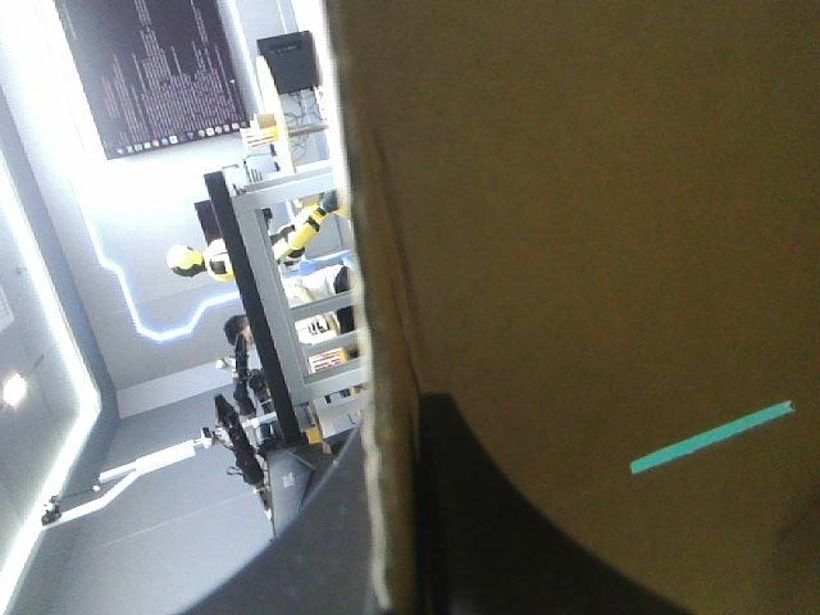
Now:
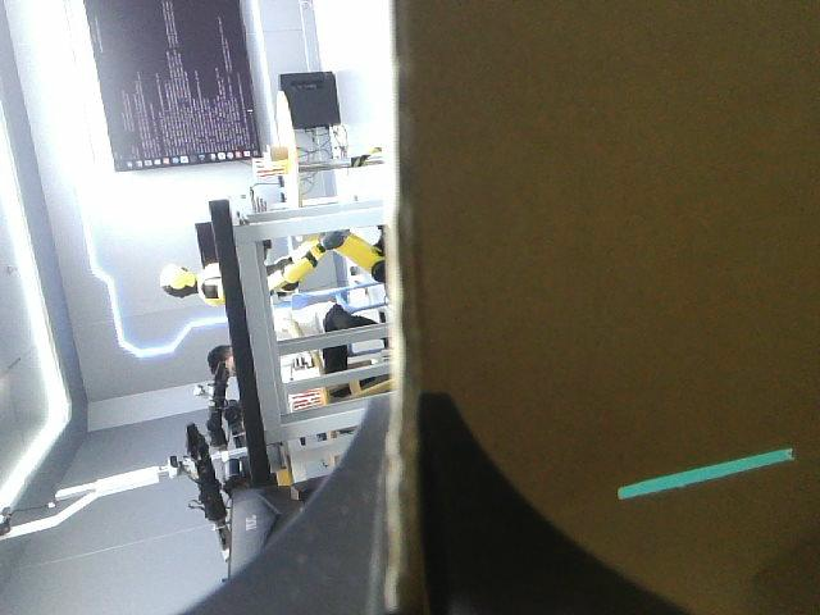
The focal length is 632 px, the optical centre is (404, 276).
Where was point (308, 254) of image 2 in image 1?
[309, 219]
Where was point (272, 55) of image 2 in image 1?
[247, 20]
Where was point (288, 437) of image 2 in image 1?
[313, 396]
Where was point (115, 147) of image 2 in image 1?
[104, 136]
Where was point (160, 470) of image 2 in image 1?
[196, 443]
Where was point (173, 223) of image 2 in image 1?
[172, 205]
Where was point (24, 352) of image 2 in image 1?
[47, 349]
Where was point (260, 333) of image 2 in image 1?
[272, 301]
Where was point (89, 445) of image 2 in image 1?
[123, 429]
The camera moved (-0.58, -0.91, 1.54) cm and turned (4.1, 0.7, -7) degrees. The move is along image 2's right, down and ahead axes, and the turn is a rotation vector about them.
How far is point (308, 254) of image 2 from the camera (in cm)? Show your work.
In image 1: (309, 219)
Lens distortion: small
Without the rotation = (309, 219) rotated by (-4.1, -0.7, 7) degrees = (306, 253)
Shift in x = 306 − 308 = -2 px, too small to triangulate
Depth ≈ 264.6 cm
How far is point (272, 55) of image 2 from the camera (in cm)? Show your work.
In image 1: (247, 20)
Lens distortion: small
Without the rotation = (247, 20) rotated by (-4.1, -0.7, 7) degrees = (272, 53)
Shift in y = 53 − 55 = -2 px, too small to triangulate
Depth ≈ 428.6 cm
